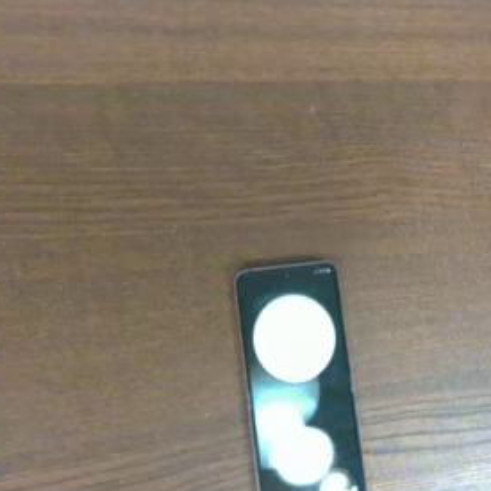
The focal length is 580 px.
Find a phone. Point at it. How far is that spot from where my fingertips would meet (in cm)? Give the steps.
Where the fingertips would meet: at (257, 409), depth ≈ 9.5 cm
Phone: at (300, 384), depth ≈ 38.0 cm
Ahead = object depth − fingertip depth = 38.0 − 9.5 = 28.5 cm
Right of the fingertips ≈ 2.6 cm
Down from the fingertips ≈ 8.4 cm
Distance = √(ahead² + right² + down²) = √(28.5² + 2.6² + 8.4²) = 29.8 cm
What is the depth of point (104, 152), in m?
0.387
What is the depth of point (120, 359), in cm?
36.4
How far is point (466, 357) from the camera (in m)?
0.416
